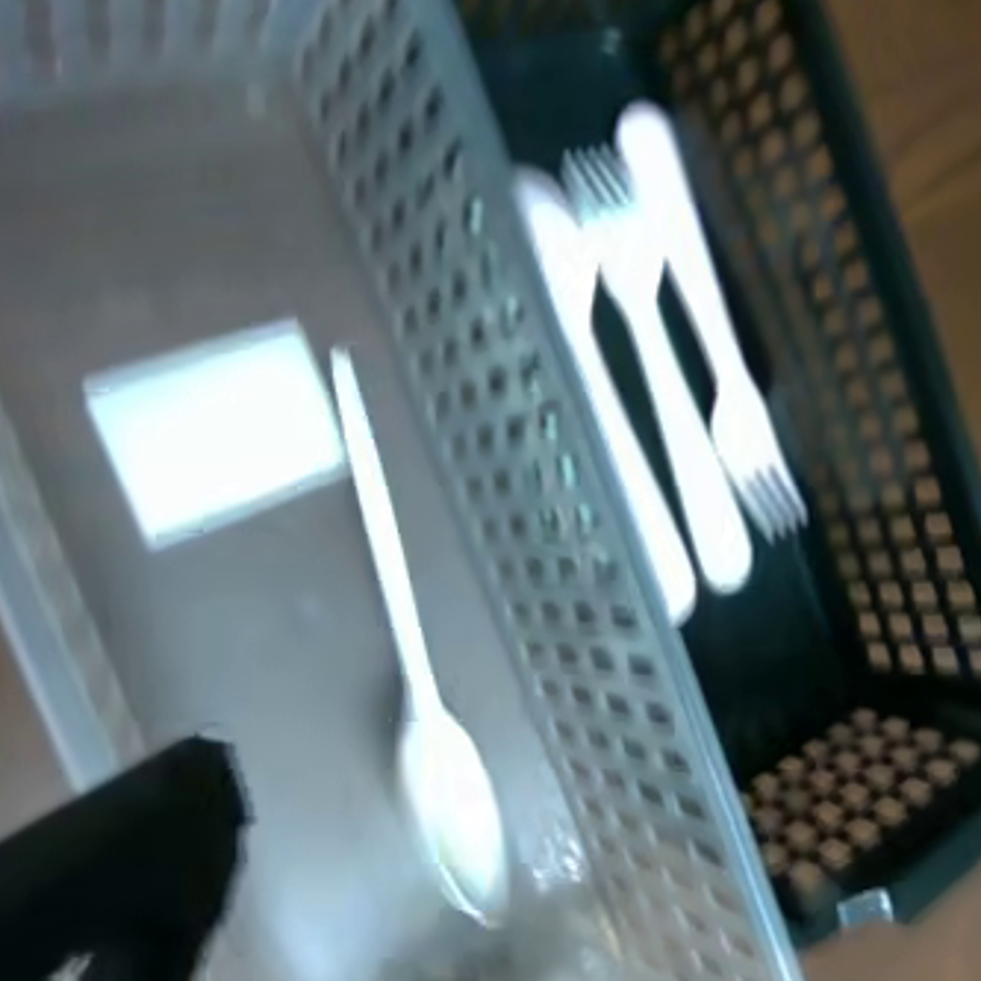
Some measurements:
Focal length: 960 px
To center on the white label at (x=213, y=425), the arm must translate left.
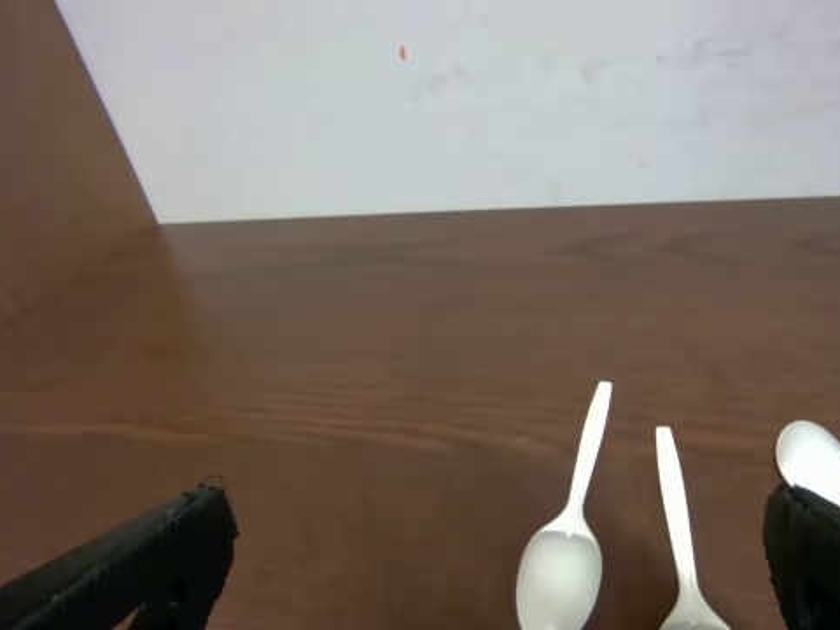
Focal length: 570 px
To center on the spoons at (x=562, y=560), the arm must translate right.
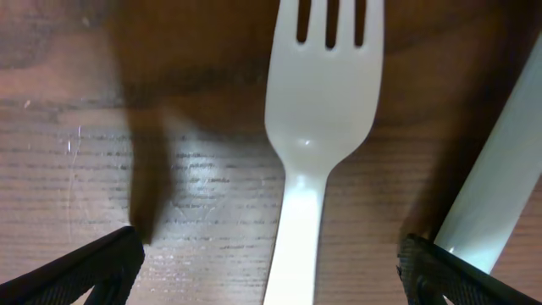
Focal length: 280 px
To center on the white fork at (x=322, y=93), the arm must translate right.
